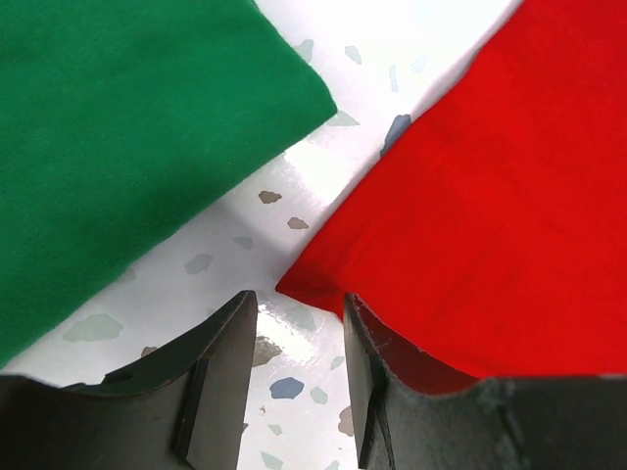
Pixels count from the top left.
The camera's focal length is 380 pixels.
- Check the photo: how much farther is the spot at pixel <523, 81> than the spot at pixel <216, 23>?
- 57 millimeters
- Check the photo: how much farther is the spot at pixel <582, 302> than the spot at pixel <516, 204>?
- 30 millimeters
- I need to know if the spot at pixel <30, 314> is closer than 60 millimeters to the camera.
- no
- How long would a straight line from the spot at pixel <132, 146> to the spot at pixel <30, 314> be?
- 59 millimeters
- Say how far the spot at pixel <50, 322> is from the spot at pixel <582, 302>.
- 255 millimeters
